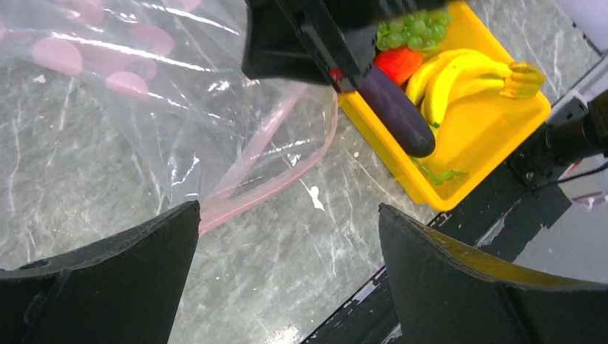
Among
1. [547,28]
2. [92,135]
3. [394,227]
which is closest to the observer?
[394,227]

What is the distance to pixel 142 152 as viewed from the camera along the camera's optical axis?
0.373 meters

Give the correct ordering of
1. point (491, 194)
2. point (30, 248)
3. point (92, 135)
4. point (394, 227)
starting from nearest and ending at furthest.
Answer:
point (394, 227) < point (30, 248) < point (92, 135) < point (491, 194)

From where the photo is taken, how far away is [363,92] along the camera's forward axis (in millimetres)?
385

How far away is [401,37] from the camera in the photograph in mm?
403

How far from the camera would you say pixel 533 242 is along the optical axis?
17.87 inches

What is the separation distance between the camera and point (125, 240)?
0.314 ft

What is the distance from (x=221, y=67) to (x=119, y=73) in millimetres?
124

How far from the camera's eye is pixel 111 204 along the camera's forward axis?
353mm

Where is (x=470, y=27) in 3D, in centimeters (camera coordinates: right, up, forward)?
(24.0, 20.8, 45.4)

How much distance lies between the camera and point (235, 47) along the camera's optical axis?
422 millimetres

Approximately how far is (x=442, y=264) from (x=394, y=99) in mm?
317

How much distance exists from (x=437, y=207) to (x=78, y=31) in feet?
1.599

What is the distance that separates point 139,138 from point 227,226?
149mm

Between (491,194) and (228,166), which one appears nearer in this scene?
(228,166)

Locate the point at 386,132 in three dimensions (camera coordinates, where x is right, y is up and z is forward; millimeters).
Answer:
(98, 47, 377)

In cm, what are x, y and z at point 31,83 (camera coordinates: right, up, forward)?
(-32.1, 10.5, 36.5)

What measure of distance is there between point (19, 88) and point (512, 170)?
2.160ft

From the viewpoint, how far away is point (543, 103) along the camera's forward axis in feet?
1.436

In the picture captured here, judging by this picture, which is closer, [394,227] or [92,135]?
[394,227]

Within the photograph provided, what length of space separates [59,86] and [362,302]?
449 millimetres

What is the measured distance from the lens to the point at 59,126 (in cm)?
36.1
